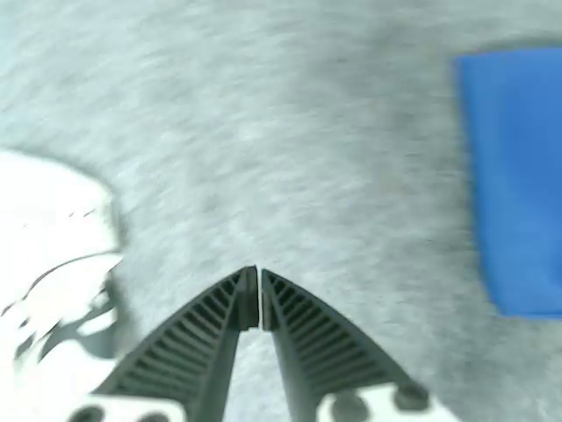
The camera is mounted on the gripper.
Can you tell me which is farther away, the spot at pixel (140, 292) or the spot at pixel (356, 384)? The spot at pixel (140, 292).
Let me know the depth of the spot at pixel (458, 128). 24.2 cm.
What's the range from the camera to the spot at pixel (360, 168)? 25.1 cm.
What's the distance to the spot at pixel (518, 203) from the camera position? 23.8 cm.
what is distance of the spot at pixel (426, 294) to the camera 25.5 cm.
